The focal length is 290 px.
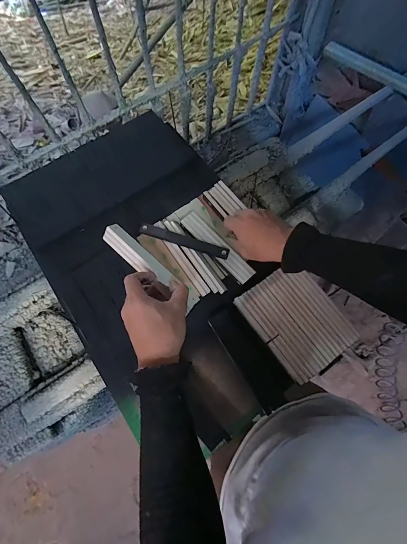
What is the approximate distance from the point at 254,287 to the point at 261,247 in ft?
0.358

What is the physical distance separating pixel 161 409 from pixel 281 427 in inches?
11.15

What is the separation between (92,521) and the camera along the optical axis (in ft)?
3.919

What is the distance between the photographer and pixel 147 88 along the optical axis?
879mm

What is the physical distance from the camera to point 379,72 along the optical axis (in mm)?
852

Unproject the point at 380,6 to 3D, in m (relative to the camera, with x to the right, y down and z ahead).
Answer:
(0.486, -0.726, 0.797)

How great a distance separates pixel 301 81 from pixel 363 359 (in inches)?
46.26

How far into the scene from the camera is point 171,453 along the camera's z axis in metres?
0.298

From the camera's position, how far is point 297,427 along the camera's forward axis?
469 mm

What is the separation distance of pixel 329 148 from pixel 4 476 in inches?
76.22

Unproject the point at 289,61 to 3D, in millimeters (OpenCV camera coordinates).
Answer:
(321, -783, 1085)

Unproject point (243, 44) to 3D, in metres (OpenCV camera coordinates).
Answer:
(0.135, -0.779, 0.996)

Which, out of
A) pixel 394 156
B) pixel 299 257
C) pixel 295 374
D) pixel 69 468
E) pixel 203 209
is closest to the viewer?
pixel 299 257

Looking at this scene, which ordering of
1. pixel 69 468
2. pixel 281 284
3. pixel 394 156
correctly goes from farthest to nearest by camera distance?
1. pixel 69 468
2. pixel 394 156
3. pixel 281 284

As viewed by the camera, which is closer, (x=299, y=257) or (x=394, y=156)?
(x=299, y=257)

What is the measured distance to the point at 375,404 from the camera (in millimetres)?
1245

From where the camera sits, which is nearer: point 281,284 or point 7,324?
point 281,284

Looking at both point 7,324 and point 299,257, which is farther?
point 7,324

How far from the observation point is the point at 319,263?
411mm

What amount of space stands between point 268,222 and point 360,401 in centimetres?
120.7

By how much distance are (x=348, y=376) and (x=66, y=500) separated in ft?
4.270

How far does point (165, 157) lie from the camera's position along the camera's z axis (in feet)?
2.042

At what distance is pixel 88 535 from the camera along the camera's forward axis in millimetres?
1172
